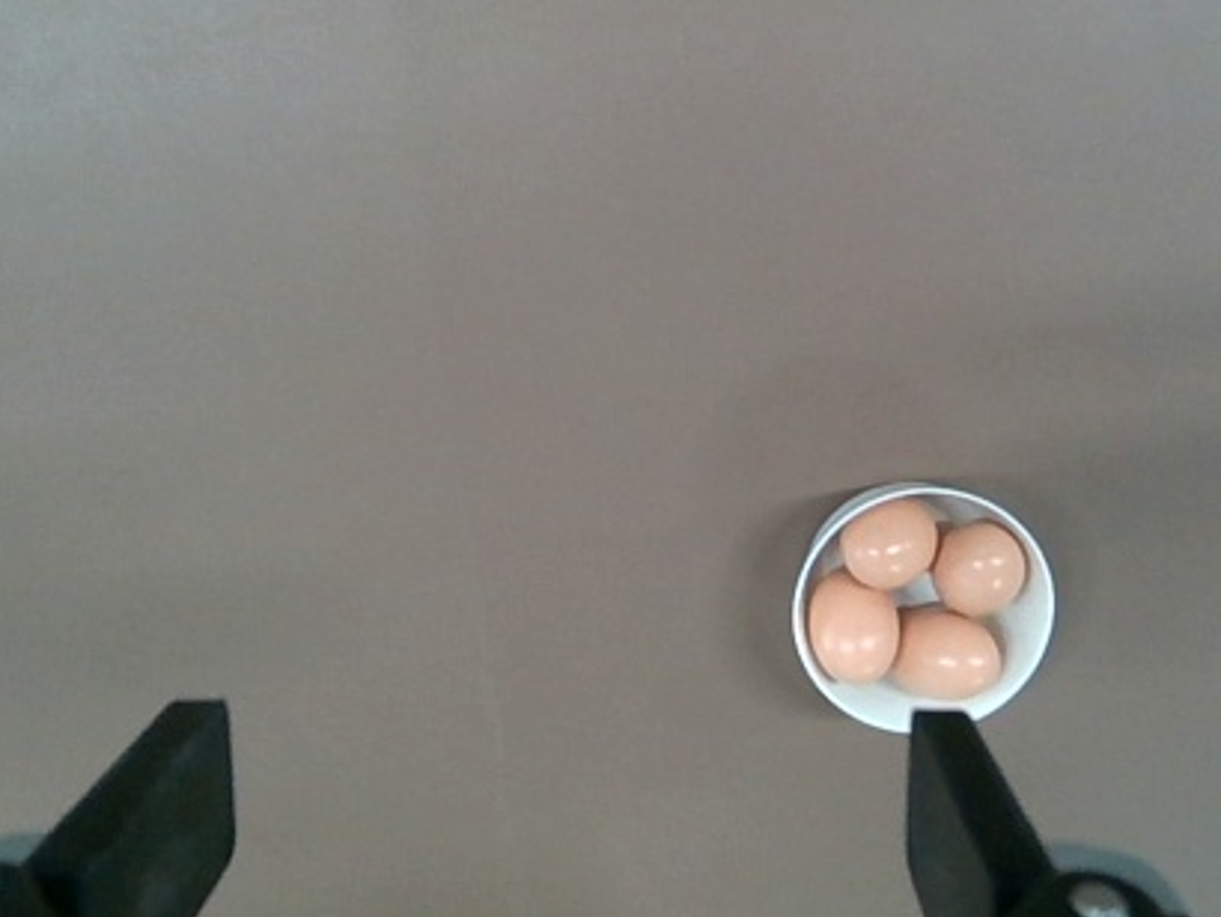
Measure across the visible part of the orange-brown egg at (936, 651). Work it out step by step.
Real size: about 4.5 cm
Endpoints: (899, 647), (1000, 660)
Size in the image = sqrt((1000 - 899)^2 + (660 - 647)^2) = 102 px
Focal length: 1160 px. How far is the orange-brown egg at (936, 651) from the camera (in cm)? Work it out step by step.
Depth = focal length * real size / size in the image = 1160 * 4.5 / 102 = 51.2 cm
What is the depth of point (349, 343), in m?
0.55
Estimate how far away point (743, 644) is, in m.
0.57
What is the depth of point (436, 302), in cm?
54.3
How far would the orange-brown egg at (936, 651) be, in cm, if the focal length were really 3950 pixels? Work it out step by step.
Depth = focal length * real size / size in the image = 3950 * 4.5 / 102 = 174.3 cm
